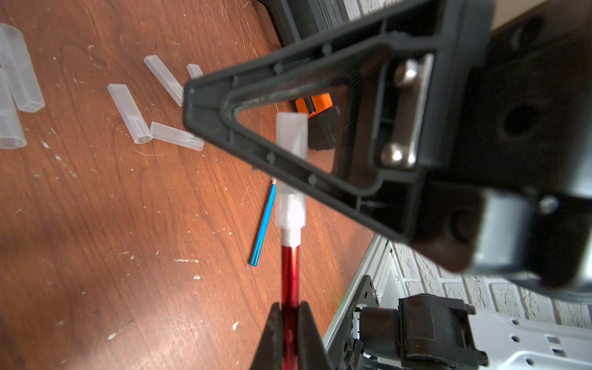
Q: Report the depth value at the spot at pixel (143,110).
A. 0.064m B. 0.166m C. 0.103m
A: B
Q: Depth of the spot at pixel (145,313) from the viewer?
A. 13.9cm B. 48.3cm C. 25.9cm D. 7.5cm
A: A
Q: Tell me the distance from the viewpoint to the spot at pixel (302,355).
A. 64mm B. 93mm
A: A
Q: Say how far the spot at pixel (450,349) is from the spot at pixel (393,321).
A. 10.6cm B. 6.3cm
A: B
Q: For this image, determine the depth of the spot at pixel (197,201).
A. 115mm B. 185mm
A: B
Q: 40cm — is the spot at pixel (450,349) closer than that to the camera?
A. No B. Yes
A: B
